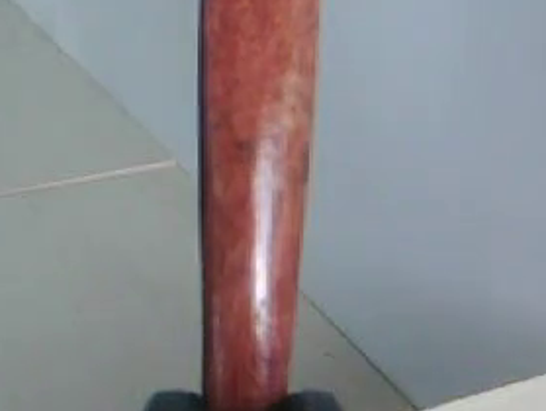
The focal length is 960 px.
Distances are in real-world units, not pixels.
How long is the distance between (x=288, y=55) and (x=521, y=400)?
28.5cm

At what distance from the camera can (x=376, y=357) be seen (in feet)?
1.930

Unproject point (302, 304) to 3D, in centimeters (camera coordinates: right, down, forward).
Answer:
(2.0, 6.7, 65.2)

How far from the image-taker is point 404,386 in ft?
1.848

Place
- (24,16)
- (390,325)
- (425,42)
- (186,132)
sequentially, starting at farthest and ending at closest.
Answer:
(24,16)
(186,132)
(390,325)
(425,42)

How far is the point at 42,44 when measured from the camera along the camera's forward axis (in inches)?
46.54

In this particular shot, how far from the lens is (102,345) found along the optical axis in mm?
608

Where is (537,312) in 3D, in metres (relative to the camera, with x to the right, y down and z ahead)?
(0.120, 0.048, 0.446)

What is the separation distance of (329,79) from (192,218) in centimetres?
22.6

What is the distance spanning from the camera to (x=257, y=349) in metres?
0.100

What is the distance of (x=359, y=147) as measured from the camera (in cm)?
56.3

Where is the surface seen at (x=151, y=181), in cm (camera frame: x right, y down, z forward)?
(-10.5, -2.1, 82.7)

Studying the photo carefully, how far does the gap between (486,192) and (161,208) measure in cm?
37.2

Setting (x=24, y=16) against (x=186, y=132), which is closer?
(x=186, y=132)

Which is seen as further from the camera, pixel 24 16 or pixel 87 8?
pixel 24 16

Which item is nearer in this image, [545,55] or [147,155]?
[545,55]

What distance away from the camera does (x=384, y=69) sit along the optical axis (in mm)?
523

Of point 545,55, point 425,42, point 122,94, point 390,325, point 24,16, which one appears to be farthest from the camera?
point 24,16

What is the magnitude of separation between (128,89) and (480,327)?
55.7 centimetres

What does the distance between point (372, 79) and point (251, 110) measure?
450 millimetres

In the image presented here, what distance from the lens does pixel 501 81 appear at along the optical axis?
0.440m

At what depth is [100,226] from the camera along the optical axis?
75.4 cm

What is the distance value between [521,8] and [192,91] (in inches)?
16.23
